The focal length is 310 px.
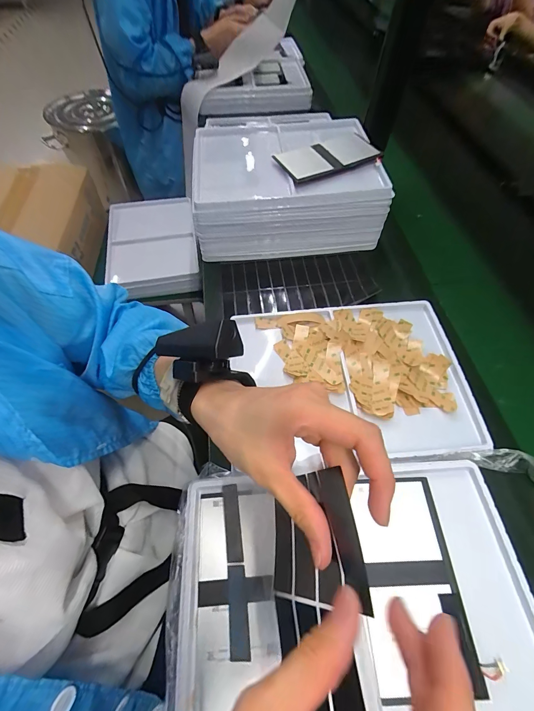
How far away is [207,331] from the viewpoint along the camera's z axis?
0.235m

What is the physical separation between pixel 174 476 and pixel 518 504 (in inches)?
18.04

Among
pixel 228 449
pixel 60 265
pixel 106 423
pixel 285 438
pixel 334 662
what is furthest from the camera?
pixel 106 423

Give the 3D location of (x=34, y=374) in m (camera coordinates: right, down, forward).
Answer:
(-0.188, 0.015, 0.254)

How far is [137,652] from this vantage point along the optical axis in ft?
1.238

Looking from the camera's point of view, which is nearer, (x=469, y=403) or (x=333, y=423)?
(x=333, y=423)

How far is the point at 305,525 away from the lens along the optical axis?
0.599 feet

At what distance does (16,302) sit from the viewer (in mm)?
264

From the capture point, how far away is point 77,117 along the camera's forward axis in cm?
161.2

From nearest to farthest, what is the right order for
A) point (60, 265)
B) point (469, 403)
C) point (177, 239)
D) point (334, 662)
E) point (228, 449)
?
point (334, 662) < point (228, 449) < point (60, 265) < point (469, 403) < point (177, 239)

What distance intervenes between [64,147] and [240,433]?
198.7 centimetres

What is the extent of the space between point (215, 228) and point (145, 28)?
85.9cm

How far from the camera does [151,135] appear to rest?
1.181 metres

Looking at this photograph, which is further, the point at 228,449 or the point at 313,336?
the point at 313,336

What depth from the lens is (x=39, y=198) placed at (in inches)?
34.41

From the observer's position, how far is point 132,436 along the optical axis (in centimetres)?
45.6

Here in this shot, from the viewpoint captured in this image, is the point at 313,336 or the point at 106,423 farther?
the point at 313,336

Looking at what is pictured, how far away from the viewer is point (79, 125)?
61.78 inches

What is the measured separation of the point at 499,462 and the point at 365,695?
1.034 feet

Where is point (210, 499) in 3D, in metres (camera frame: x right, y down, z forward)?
(-0.061, 0.156, 0.340)

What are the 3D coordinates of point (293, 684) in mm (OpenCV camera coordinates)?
(12, 141, 135)

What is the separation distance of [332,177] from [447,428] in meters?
0.421

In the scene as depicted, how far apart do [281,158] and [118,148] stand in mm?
1584
